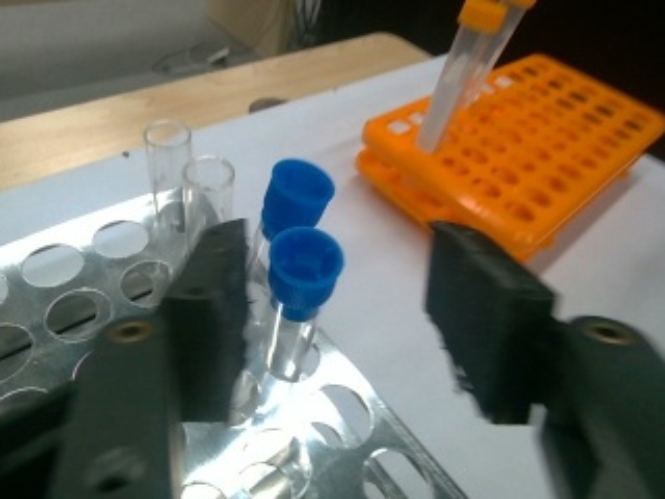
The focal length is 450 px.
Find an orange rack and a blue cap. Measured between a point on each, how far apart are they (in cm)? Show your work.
Orange rack: at (551, 134), depth ≈ 31.2 cm
Blue cap: at (306, 260), depth ≈ 9.2 cm
Difference across the image ≈ 19.6 cm
Depth difference = 31.2 - 9.2 = 22.0 cm
Total distance = sqrt(difference across the image^2 + depth difference^2) = sqrt(19.6^2 + 22.0^2) = 29.5 cm
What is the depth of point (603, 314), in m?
0.272
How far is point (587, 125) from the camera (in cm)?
33.1
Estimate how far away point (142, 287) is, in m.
0.147
